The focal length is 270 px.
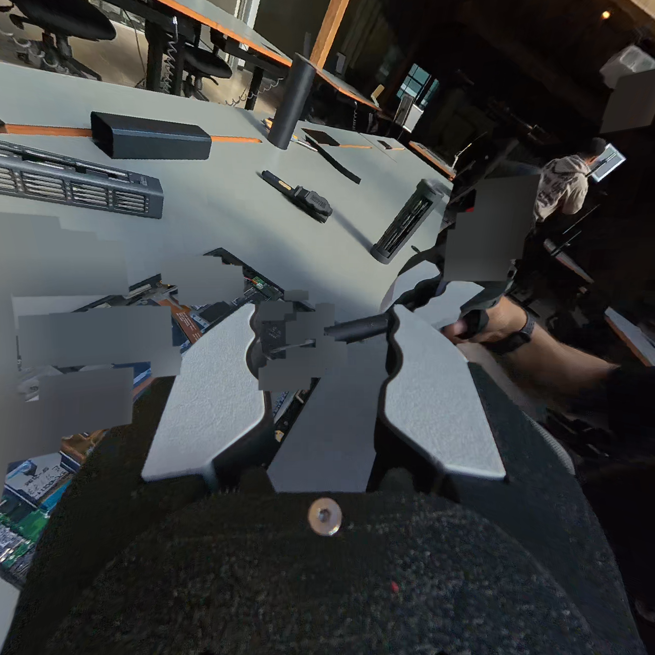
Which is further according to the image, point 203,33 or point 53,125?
point 203,33

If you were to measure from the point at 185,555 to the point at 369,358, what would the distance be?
36.9 cm

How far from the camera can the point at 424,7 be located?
499.9 centimetres

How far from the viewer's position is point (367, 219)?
781mm

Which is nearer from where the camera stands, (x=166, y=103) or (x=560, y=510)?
(x=560, y=510)

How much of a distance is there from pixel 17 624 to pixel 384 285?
575 millimetres

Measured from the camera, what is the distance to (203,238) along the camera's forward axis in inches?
15.41

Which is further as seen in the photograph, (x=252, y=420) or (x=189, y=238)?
(x=189, y=238)

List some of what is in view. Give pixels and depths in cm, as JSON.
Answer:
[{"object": "person", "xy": [563, 188], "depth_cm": 192.1}, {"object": "screwdriver", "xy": [354, 326], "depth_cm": 20.4}, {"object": "table", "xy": [230, 219], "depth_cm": 45.3}, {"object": "bit tray", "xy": [81, 188], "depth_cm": 30.3}, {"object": "black rectangular box", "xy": [148, 136], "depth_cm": 41.7}, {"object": "upright black cylinder", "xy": [292, 102], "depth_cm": 71.6}]

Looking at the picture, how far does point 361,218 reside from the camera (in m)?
0.757

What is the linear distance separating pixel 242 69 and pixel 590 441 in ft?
23.010

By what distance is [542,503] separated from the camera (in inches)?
2.14

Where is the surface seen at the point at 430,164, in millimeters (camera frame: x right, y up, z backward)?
(1364, 2158, -3632)

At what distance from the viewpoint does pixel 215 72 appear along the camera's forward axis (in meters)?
2.296

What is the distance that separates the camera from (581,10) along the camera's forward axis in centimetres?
370.5

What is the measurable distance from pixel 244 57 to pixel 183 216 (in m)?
2.715

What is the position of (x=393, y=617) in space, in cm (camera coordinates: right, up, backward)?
(0.9, -4.0, -3.8)

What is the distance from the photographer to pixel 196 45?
2452mm
